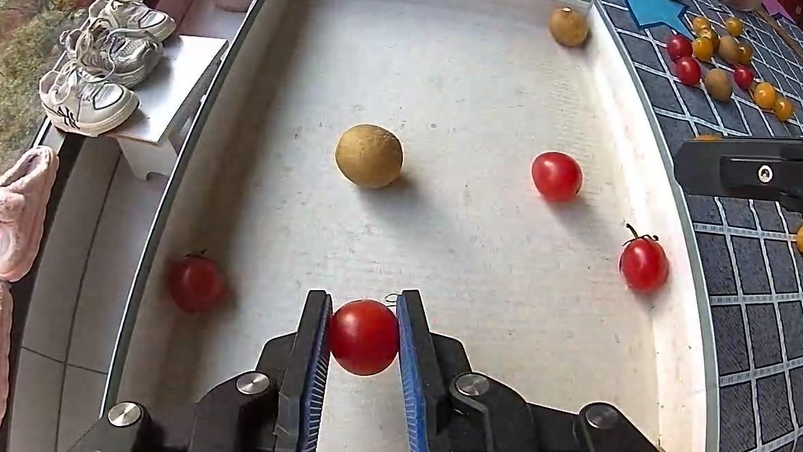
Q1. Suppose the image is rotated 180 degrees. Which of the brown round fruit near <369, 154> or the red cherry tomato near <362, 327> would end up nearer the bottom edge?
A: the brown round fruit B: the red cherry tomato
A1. A

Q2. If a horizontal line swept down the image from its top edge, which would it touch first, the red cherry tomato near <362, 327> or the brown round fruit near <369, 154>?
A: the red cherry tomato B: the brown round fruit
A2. B

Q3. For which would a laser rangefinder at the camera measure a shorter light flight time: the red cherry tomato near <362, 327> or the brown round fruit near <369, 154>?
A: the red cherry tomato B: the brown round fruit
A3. A

